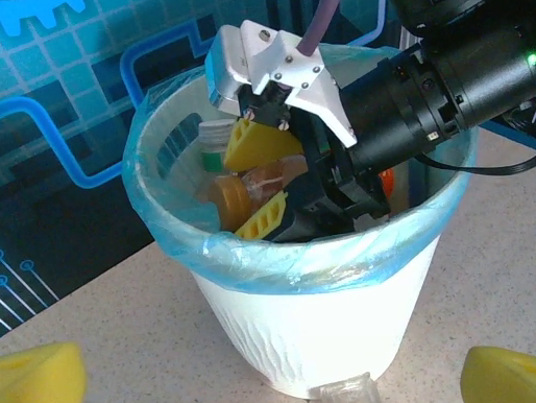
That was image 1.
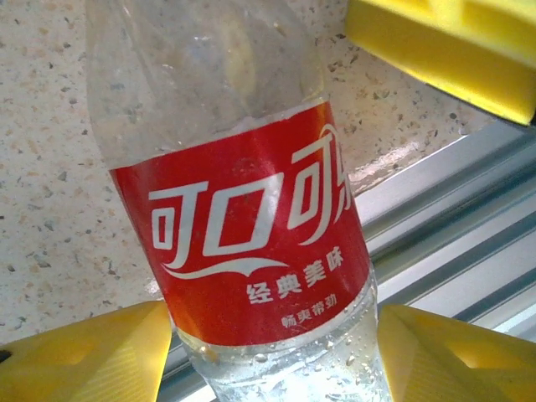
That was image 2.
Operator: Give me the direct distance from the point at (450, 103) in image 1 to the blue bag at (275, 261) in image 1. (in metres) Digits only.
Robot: 0.127
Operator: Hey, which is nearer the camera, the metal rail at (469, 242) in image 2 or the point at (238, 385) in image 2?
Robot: point at (238, 385) in image 2
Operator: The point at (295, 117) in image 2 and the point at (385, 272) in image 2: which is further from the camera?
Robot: point at (385, 272) in image 2
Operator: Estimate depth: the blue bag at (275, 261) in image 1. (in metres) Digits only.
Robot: 0.234
